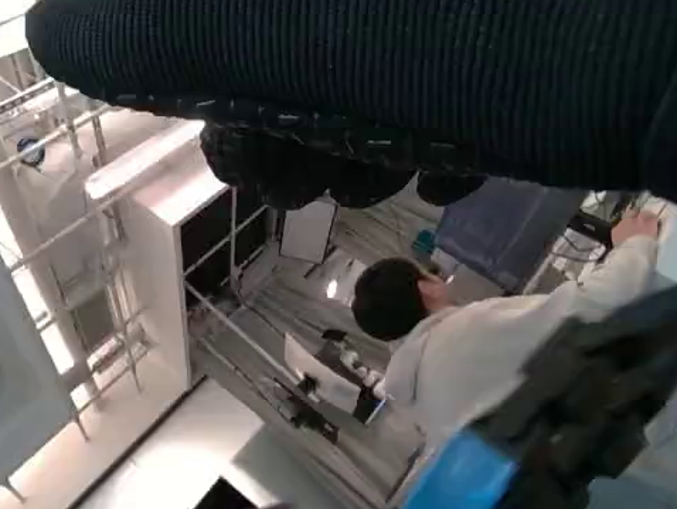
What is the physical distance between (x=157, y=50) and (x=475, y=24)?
4.0cm

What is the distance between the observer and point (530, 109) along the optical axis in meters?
0.060

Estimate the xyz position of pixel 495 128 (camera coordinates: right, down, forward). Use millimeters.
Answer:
(16, -13, 62)

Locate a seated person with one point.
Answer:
[479, 333]

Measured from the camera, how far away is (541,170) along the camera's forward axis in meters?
0.063

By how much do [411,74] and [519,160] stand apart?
0.59 inches

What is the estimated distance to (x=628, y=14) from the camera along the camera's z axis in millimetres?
53

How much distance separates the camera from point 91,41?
0.247 ft

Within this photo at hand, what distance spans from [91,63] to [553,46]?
0.058 m

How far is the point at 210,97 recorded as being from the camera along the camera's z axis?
7.4 cm

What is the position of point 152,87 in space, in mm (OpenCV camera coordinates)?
(-25, -23, 75)

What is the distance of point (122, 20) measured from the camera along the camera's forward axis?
0.073 metres

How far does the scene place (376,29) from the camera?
0.062 metres

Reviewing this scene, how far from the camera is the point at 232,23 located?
0.067m
